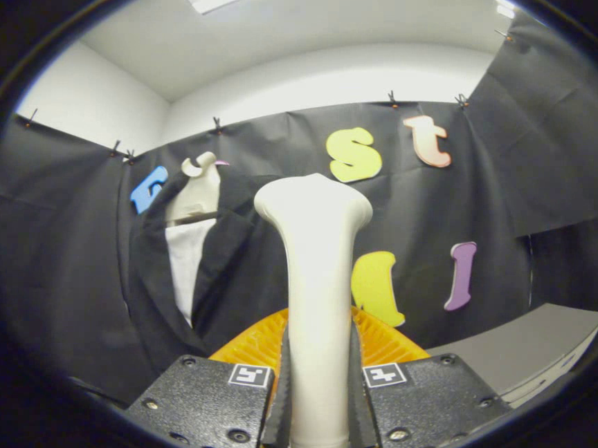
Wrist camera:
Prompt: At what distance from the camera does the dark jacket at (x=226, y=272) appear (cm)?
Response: 27.8 centimeters

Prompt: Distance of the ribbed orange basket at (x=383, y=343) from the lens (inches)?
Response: 3.3 inches

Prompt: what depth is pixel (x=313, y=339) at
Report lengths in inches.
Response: 3.6 inches

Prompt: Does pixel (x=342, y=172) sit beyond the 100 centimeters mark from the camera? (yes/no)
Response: no

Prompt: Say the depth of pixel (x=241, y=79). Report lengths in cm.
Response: 141.4 centimeters

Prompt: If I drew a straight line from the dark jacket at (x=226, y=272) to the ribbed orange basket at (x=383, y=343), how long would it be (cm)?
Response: 23.5 centimeters

